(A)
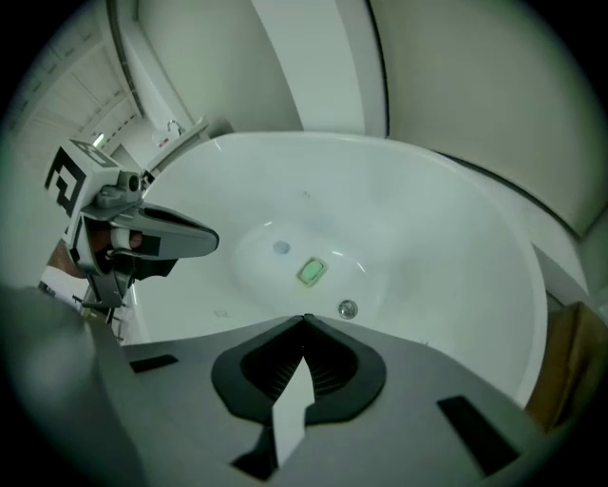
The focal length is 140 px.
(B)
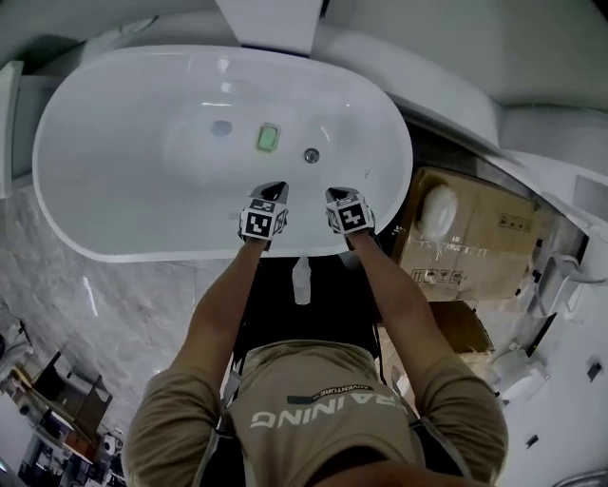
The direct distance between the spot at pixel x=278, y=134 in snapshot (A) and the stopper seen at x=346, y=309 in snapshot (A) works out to 64.1 centimetres.
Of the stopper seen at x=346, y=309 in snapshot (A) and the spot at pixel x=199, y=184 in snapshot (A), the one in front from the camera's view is the stopper seen at x=346, y=309 in snapshot (A).
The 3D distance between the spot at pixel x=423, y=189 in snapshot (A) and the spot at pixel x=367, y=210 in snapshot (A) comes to 16.7 centimetres.
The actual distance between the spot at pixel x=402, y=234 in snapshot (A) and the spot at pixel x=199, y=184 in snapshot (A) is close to 93.2 centimetres.
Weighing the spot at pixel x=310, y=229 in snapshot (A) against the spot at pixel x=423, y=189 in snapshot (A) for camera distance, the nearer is the spot at pixel x=423, y=189 in snapshot (A).
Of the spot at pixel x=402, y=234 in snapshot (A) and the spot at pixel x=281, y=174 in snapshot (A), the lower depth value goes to the spot at pixel x=402, y=234 in snapshot (A).
